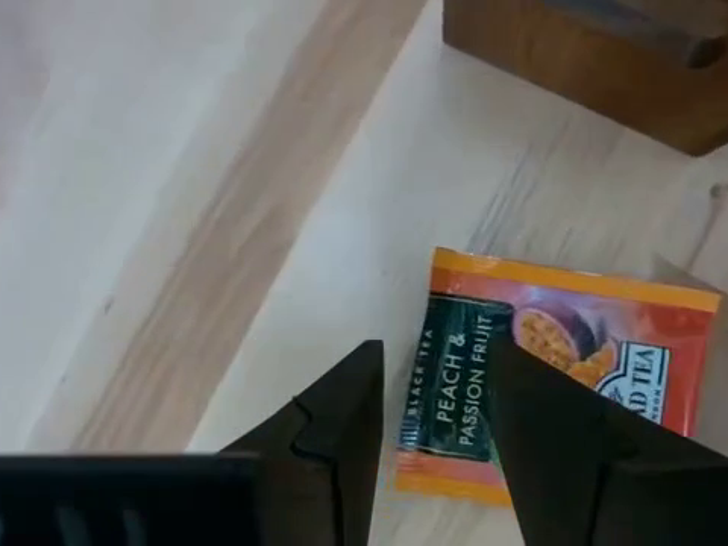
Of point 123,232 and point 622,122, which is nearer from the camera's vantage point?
point 622,122

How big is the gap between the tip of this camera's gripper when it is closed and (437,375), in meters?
0.021

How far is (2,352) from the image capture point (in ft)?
0.502

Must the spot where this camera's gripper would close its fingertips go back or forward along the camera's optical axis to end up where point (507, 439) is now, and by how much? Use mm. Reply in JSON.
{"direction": "back", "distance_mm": 21}

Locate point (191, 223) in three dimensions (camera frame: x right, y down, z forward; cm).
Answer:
(-5.0, -1.4, 14.6)

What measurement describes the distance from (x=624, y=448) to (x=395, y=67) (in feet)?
0.384

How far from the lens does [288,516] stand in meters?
0.042

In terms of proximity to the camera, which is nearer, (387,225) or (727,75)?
(727,75)

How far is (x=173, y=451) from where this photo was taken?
144 millimetres

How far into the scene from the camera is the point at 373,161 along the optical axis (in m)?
0.140

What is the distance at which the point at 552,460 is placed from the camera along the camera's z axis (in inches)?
2.72

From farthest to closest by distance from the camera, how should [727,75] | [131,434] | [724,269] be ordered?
[131,434], [724,269], [727,75]

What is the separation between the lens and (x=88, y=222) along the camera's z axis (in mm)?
151

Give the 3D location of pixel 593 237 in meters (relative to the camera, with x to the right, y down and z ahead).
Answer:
(0.062, -0.010, 0.130)

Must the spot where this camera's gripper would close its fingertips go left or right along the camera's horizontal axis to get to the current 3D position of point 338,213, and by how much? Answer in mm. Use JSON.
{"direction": "left", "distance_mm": 23}

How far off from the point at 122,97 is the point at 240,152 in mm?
41

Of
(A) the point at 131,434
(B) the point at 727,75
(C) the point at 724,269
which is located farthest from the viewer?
(A) the point at 131,434

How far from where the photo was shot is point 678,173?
0.417ft

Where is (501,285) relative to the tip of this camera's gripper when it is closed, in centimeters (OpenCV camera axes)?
(2.0, -1.7, 1.9)

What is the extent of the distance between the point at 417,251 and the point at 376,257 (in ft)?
0.038

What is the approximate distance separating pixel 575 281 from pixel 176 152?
0.119 m

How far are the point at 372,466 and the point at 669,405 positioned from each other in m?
0.082

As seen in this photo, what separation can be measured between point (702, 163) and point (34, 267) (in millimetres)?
194

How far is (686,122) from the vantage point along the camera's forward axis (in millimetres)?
114

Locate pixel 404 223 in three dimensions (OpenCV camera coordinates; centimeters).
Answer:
(1.1, -1.4, 13.7)

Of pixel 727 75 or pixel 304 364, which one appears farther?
pixel 304 364

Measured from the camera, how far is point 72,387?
149 mm
